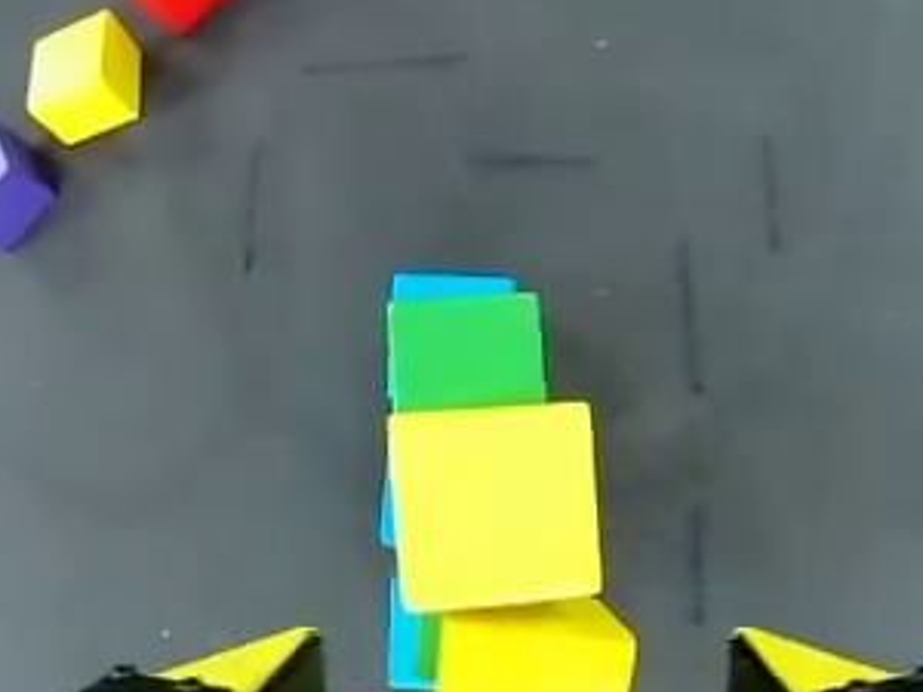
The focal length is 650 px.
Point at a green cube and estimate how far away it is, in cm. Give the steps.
Pixel: (463, 352)
Edge pixels: (392, 357), (543, 348)
Apparent size = sqrt((543 - 392)^2 + (357 - 348)^2) = 151 px
Actual size ≈ 2.9 cm
Depth = focal length * actual size / apparent size = 650 * 2.9 / 151 = 12.5 cm
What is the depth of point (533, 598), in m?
0.095
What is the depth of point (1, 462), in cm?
16.1
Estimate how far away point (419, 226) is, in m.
0.181
